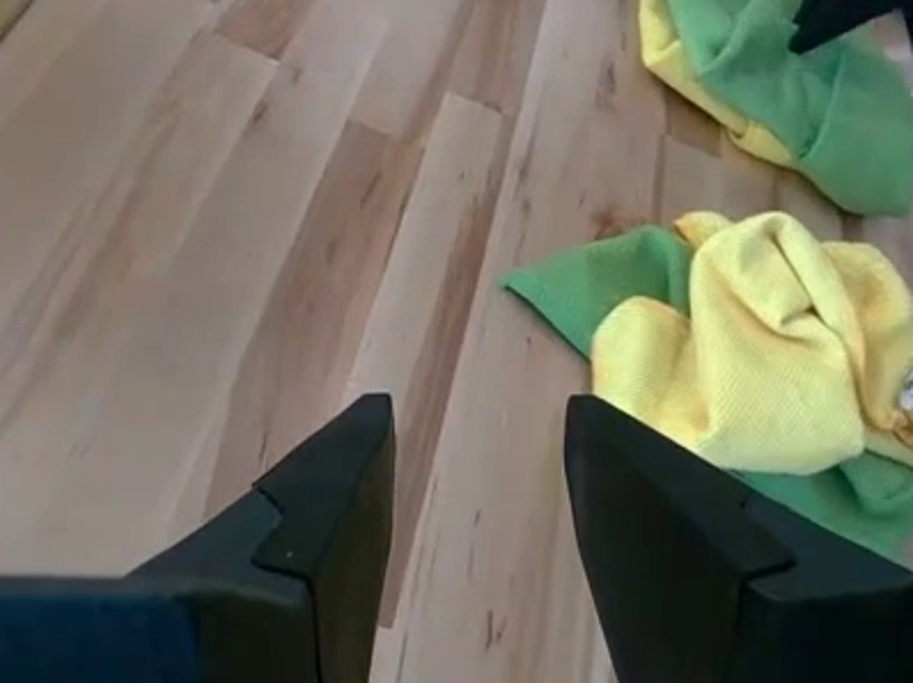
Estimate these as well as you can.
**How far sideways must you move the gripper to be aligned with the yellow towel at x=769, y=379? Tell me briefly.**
Roughly 5.3 inches to the right.

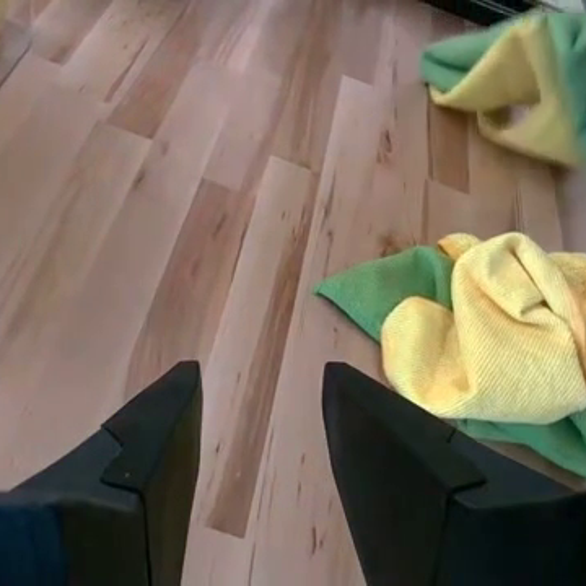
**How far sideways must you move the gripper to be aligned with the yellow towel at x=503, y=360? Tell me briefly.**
Roughly 5.9 inches to the right.

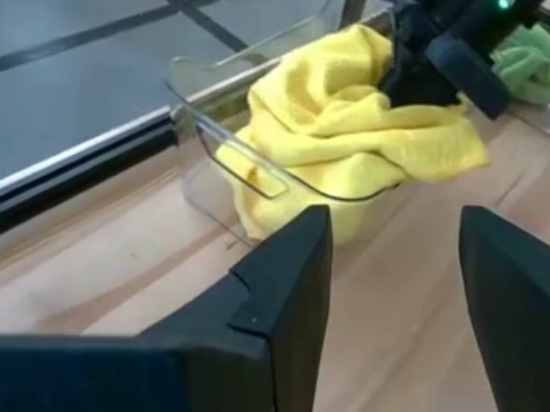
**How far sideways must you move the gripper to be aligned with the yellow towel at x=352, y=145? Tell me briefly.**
Roughly 0.5 inches to the left.

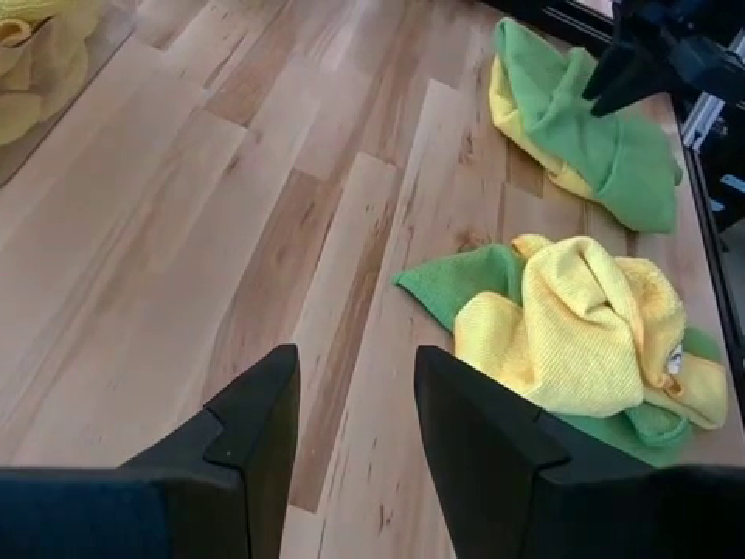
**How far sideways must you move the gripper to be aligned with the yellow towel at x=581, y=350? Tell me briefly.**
Roughly 5.9 inches to the right.

